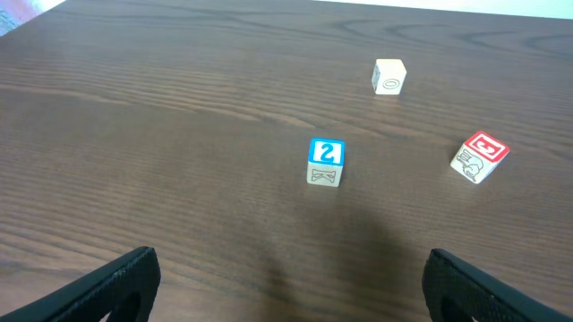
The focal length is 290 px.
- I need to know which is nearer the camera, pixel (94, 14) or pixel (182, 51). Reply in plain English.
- The nearer to the camera, of pixel (94, 14) and pixel (182, 51), is pixel (182, 51).
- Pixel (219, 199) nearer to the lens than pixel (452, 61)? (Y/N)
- Y
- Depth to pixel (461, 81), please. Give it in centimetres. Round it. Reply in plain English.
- Pixel (461, 81) is at a depth of 37 centimeters.
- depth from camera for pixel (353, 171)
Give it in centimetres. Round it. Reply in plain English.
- In camera coordinates, pixel (353, 171) has a depth of 28 centimeters.
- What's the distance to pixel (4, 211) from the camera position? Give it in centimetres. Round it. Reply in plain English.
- The picture puts pixel (4, 211) at a depth of 25 centimeters.
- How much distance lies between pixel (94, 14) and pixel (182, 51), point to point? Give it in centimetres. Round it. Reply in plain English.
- Taking depth into account, pixel (94, 14) and pixel (182, 51) are 23 centimeters apart.
